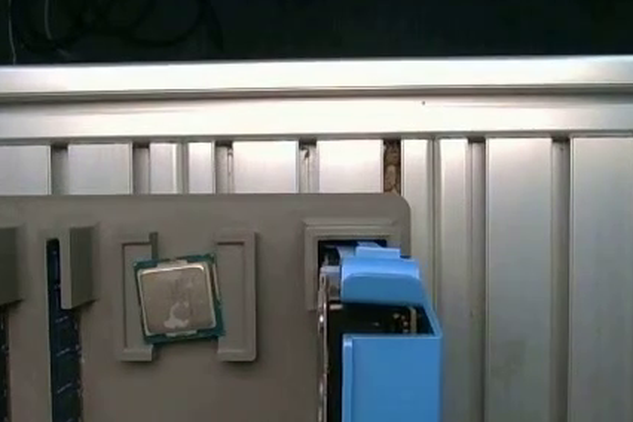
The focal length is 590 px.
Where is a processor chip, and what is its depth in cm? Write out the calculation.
Pixel: (179, 300)
Endpoints: (139, 302), (218, 294)
Apparent size = sqrt((218 - 139)^2 + (302 - 294)^2) = 79 px
Real size ≈ 3.6 cm
Depth = focal length * real size / apparent size = 590 * 3.6 / 79 = 26.9 cm
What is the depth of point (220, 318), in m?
0.265
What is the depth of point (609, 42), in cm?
107.2
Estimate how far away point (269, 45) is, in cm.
108.2
